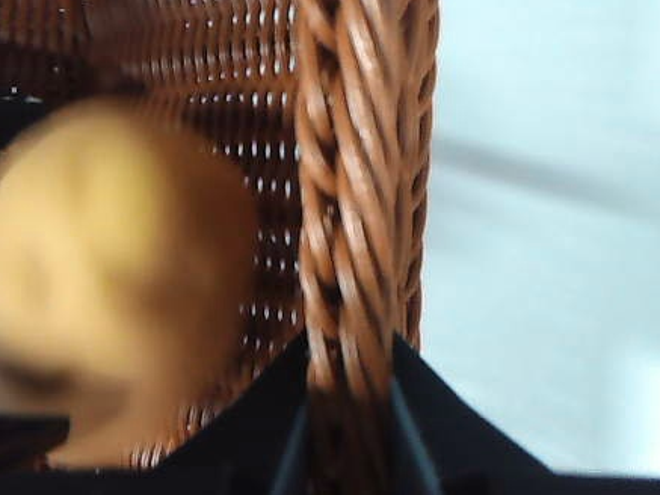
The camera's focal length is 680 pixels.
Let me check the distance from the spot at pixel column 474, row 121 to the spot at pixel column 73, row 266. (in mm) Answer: About 162 millimeters.
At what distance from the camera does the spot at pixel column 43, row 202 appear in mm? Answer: About 148 millimeters.
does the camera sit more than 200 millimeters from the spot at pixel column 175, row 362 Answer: No.
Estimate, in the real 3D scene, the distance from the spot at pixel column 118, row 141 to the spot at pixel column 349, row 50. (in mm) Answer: About 74 millimeters.
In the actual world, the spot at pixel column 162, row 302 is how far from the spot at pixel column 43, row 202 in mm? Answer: About 33 millimeters.
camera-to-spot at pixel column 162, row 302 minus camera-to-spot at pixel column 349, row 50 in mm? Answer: About 52 millimeters.
